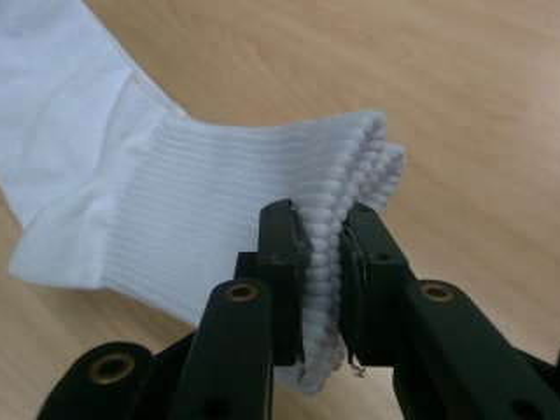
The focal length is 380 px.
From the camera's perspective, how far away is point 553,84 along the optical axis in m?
0.218

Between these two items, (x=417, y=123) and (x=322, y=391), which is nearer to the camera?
(x=322, y=391)

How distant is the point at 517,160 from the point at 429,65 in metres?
0.079

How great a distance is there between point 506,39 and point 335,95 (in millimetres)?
116

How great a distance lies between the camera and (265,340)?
2.37 inches

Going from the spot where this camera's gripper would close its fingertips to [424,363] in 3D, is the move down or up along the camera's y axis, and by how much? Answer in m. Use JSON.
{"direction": "down", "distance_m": 0.017}

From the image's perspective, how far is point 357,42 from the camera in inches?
9.72

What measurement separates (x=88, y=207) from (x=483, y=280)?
6.99 inches

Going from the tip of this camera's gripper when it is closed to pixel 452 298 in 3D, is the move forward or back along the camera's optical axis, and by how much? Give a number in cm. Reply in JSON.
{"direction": "back", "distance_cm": 4.3}

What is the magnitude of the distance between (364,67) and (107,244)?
7.12 inches

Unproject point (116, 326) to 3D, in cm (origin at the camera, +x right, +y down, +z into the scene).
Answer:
(-7.7, 5.5, 17.8)

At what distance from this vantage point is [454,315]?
0.065m

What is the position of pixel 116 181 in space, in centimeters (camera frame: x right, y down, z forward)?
(-7.1, -1.3, 16.5)

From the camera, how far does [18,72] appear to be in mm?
187

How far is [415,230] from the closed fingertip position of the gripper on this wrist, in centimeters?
9.3

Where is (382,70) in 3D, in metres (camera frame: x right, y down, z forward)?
(0.063, -0.086, 0.234)

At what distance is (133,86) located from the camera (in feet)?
0.600

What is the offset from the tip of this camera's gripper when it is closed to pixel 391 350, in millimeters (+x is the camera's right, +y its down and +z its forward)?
(14, 20, -35)

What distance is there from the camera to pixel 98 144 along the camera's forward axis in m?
0.174

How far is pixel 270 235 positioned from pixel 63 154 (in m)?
0.135

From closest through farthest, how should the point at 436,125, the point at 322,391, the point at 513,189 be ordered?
the point at 322,391 < the point at 513,189 < the point at 436,125

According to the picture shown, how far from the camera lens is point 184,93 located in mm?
241

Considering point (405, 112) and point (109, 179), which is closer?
point (109, 179)

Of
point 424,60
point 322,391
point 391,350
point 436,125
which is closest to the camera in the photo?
point 391,350

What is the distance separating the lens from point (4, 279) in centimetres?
19.5

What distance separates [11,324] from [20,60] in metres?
0.131

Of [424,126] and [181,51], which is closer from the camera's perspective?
[424,126]
